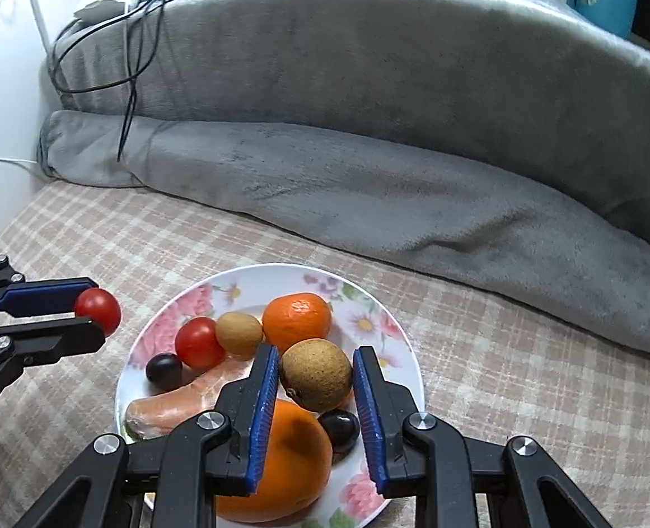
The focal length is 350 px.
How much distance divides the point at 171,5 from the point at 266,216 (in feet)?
0.773

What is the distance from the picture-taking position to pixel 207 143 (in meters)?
0.295

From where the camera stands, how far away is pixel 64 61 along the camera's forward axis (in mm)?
324

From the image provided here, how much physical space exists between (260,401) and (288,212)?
0.216 metres

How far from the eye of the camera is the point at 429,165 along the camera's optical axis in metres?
0.238

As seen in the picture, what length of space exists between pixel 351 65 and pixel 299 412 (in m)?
0.232

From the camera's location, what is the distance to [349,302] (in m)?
0.218

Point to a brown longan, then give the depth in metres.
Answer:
[316,374], 0.115 metres

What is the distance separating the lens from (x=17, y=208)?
1.268 ft

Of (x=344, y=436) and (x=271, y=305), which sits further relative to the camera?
(x=271, y=305)

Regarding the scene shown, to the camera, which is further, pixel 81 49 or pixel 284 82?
pixel 81 49

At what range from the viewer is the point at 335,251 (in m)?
0.285

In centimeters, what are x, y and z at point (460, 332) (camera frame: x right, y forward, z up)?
(9.7, 23.0, -4.8)

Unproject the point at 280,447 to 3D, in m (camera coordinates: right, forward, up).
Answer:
(-0.018, 0.128, -0.076)

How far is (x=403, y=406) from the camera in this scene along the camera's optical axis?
0.294 feet

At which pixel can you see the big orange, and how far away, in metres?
(281, 469), 0.123 metres

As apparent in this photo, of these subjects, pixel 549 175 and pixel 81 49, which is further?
pixel 81 49

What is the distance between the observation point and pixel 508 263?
0.229 m

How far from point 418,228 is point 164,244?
0.227 meters
